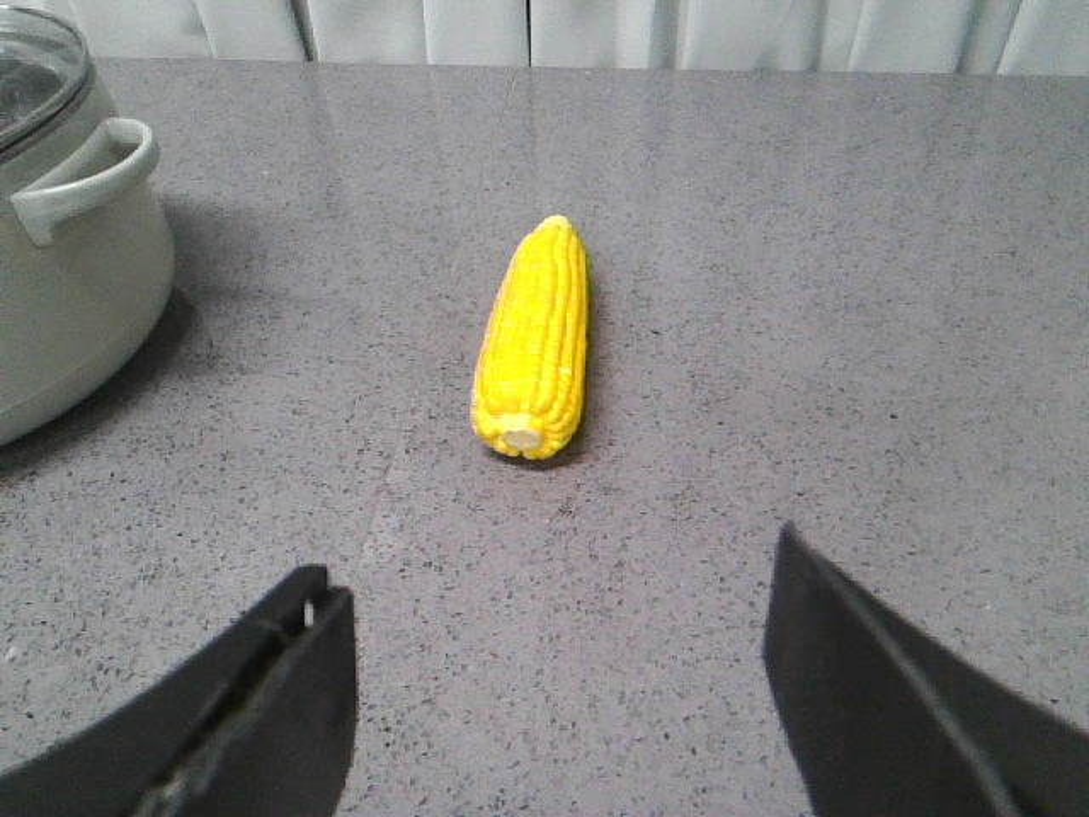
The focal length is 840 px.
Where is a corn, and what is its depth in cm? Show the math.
Location: (531, 365)
Edges: (487, 331), (585, 341)
Span in the image = sqrt((585 - 487)**2 + (341 - 331)**2) = 99 px
Actual span ~ 4.8 cm
Distance from the camera = focal length * actual span / span in the image = 840 * 4.8 / 99 = 40.7 cm
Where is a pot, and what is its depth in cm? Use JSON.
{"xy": [85, 234], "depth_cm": 37.3}
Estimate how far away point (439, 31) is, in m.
0.720
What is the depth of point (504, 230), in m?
0.540
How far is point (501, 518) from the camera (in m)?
0.367
